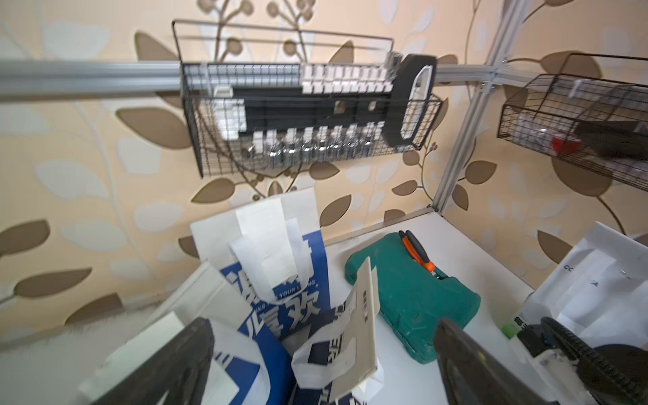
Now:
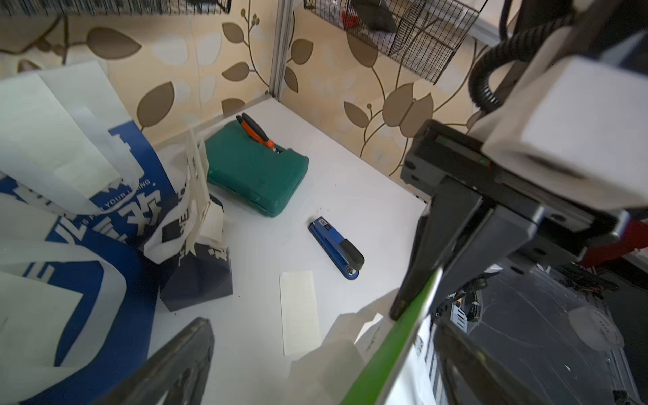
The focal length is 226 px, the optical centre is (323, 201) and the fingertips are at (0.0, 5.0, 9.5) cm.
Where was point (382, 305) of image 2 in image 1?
out of view
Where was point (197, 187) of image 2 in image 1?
[362, 327]
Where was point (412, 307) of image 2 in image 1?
out of view
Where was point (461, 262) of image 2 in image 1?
out of view
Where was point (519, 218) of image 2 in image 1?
out of view
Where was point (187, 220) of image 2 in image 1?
[339, 352]
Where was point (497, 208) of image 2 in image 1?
out of view
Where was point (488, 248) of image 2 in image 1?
out of view
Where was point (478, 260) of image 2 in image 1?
out of view
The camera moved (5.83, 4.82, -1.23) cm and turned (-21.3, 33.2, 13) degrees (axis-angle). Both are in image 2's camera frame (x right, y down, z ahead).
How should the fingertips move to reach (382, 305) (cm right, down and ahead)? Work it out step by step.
In image 1: out of view, so can't triangulate
Depth by eye ≈ 15.2 cm
Right of the camera ≈ 4.0 cm
Down from the camera ≈ 6.5 cm
Offset = (right, down, depth) − fingertips = (4.0, 6.5, 15.2) − (0.0, 5.0, 9.5) = (4.0, 1.5, 5.7) cm
Between the fingers? no
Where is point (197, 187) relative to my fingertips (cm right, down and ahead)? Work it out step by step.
In image 1: (362, 327)
Lens distortion: small, but non-square pixels can throw off triangulation
Depth by eye ≈ 26.5 cm
Right of the camera = (x − centre x) × depth / focal length = (197 − 323) × 26.5 / 226 = -14.8 cm
Down from the camera = (y − centre y) × depth / focal length = (187 − 201) × 26.5 / 226 = -1.6 cm
Offset = (right, down, depth) − fingertips = (-14.8, -1.6, 26.5) − (0.0, 5.0, 9.5) = (-14.8, -6.6, 17.0) cm
Between the fingers? no
